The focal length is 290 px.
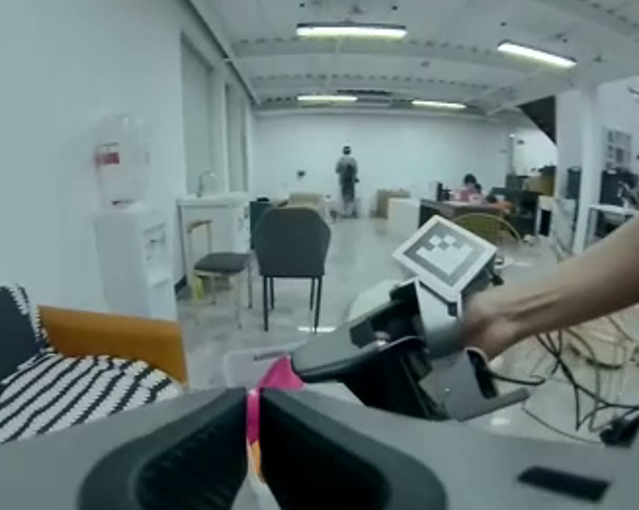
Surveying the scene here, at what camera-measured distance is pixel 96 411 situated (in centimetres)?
58.7

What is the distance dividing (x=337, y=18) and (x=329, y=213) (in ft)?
9.67

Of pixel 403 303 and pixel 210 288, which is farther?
pixel 210 288

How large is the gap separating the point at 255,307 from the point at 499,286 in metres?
2.03

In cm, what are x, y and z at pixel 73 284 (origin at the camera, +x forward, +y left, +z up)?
(104.9, 111.3, -15.1)

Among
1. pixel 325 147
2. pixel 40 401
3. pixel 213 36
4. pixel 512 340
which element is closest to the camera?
pixel 512 340

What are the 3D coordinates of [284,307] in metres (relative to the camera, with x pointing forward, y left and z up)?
(2.204, 0.257, -0.400)

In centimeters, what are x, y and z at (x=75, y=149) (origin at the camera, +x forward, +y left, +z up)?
(101.3, 110.9, 49.8)

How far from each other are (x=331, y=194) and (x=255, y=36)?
2.72 meters

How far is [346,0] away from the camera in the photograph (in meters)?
2.57

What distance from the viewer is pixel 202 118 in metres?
3.31

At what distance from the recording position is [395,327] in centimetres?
25.1

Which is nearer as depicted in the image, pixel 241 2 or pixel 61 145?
pixel 61 145

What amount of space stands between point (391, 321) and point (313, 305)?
199.3 centimetres

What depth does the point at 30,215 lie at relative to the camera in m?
0.78

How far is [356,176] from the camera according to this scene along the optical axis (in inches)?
194.77

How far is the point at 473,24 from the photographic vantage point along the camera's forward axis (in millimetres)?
2933

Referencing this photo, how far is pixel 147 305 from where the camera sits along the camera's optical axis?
1.32 m

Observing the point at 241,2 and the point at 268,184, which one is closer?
the point at 241,2

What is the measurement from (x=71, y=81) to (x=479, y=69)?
532.1 centimetres

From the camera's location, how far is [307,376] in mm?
239

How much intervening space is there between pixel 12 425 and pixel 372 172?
16.867 feet

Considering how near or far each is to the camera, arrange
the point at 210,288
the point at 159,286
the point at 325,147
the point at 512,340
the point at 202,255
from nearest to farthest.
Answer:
the point at 512,340 < the point at 159,286 < the point at 202,255 < the point at 210,288 < the point at 325,147
